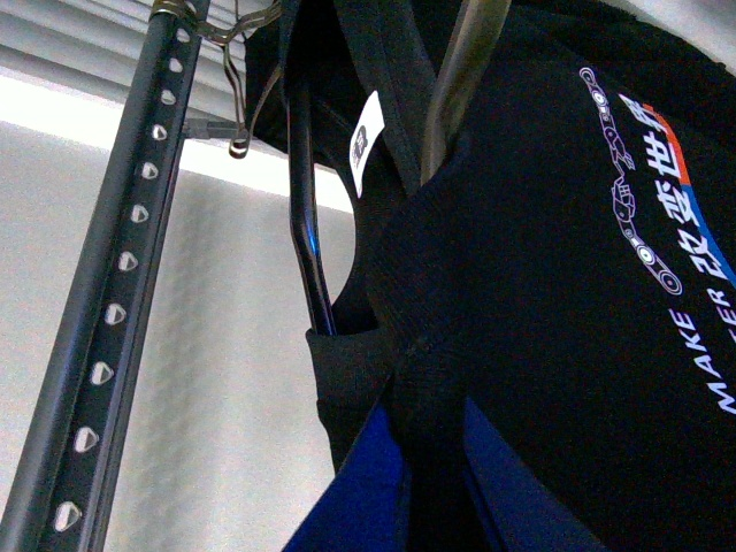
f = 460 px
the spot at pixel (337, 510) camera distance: 2.4 inches
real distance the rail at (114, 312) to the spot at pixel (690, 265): 17.8 inches
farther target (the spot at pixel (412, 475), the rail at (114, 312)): the rail at (114, 312)
